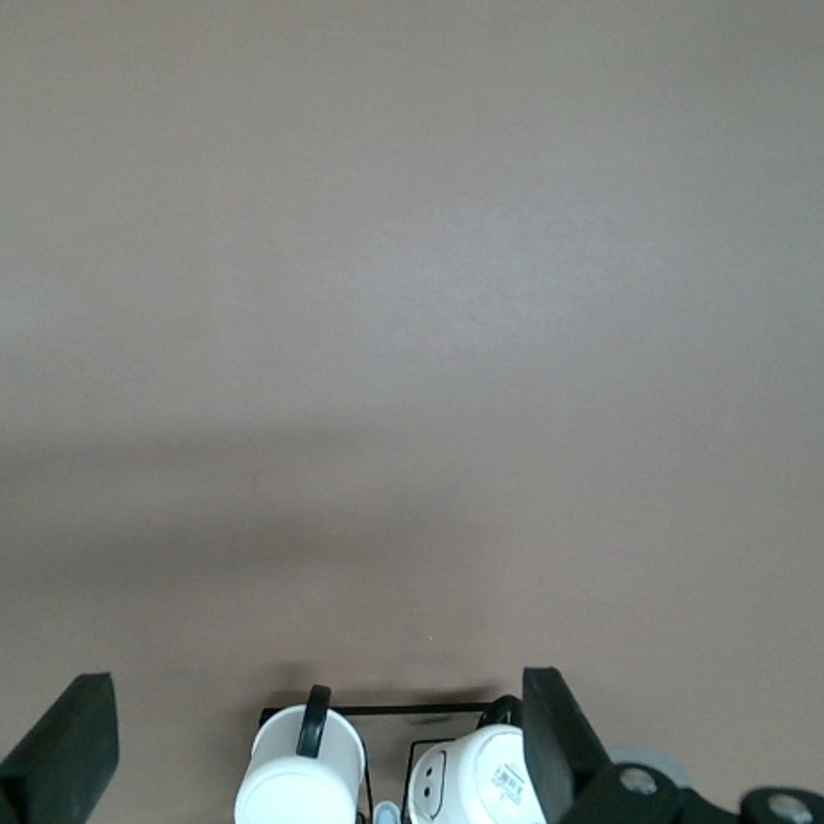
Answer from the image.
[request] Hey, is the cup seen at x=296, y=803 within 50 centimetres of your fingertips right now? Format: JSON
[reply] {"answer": true}
